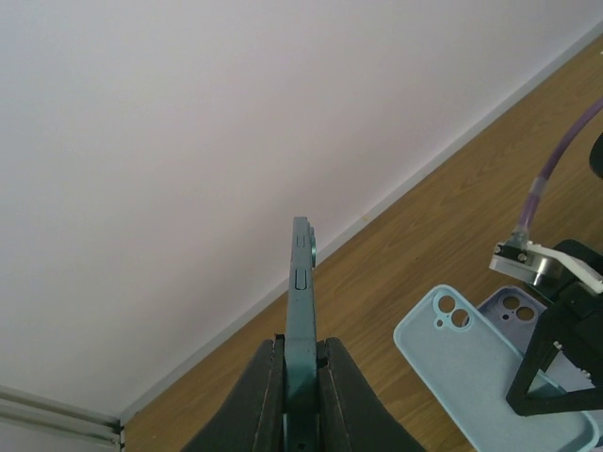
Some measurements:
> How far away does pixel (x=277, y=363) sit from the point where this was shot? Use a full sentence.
Pixel (x=277, y=363) is at a depth of 7.9 cm.
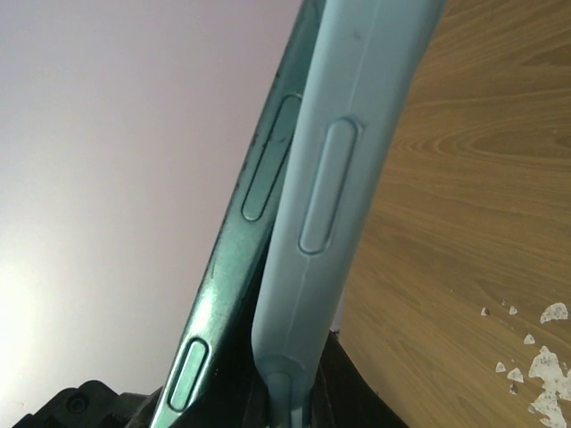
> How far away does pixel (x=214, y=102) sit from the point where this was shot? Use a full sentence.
Pixel (x=214, y=102) is at a depth of 64.1 cm.
